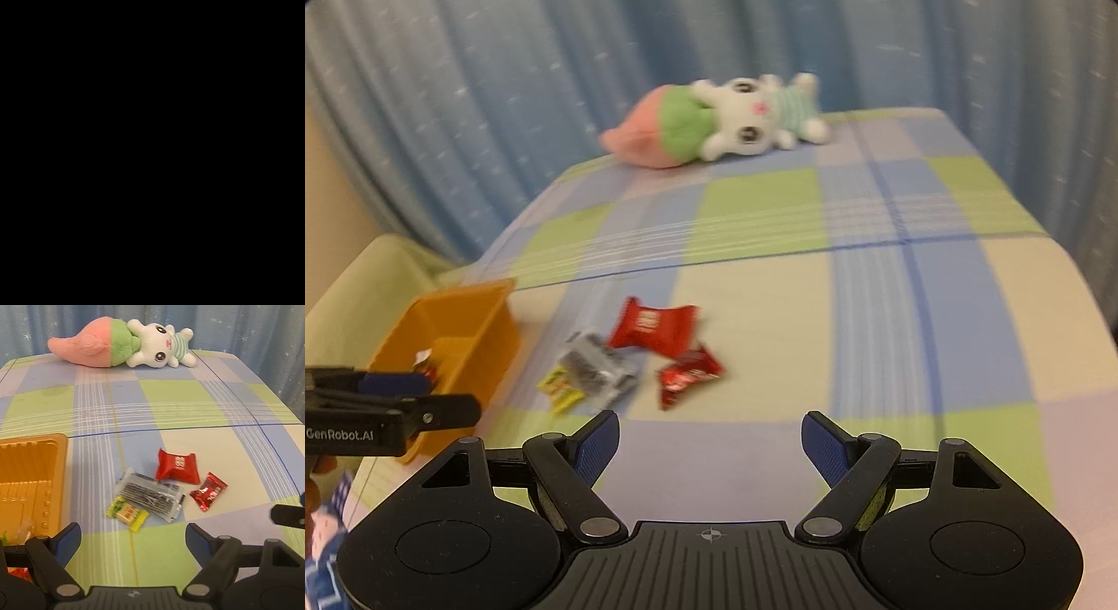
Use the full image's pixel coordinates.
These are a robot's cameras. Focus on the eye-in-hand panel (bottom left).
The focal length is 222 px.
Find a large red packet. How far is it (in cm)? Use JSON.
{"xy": [177, 466], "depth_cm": 29.8}
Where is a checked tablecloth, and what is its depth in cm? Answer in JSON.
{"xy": [169, 403], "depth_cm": 43.0}
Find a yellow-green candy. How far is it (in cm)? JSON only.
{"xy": [127, 513], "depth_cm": 26.8}
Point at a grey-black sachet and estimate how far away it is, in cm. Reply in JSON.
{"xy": [150, 495], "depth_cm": 27.4}
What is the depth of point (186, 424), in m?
0.393
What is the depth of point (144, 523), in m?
0.272
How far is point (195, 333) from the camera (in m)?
0.661
